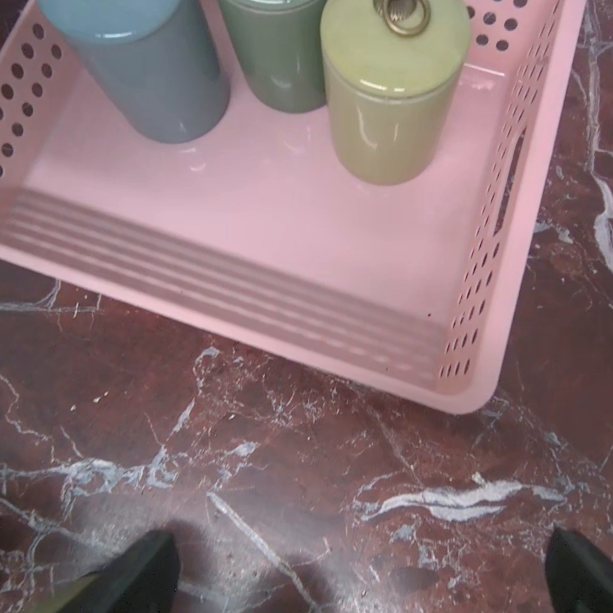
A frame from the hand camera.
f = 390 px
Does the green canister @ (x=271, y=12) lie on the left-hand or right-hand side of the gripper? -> Hmm, left.
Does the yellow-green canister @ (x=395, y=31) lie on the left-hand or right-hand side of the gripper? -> Hmm, right.
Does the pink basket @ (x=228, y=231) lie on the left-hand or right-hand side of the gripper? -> Hmm, left.
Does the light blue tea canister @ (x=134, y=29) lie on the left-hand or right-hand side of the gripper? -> Hmm, left.
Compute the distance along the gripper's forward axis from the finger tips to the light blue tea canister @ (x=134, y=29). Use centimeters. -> 18.5 cm in the pointing direction.
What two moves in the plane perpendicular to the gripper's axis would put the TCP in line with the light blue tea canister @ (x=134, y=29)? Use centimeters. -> Move the gripper 12.0 cm to the left and 12.6 cm up.
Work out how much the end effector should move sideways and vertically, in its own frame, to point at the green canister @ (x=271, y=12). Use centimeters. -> The sideways and vertical offset from the gripper's axis to the green canister @ (x=271, y=12) is 5.1 cm to the left and 13.5 cm up.
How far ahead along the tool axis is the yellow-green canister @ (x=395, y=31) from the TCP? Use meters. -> 0.171 m along the approach axis.
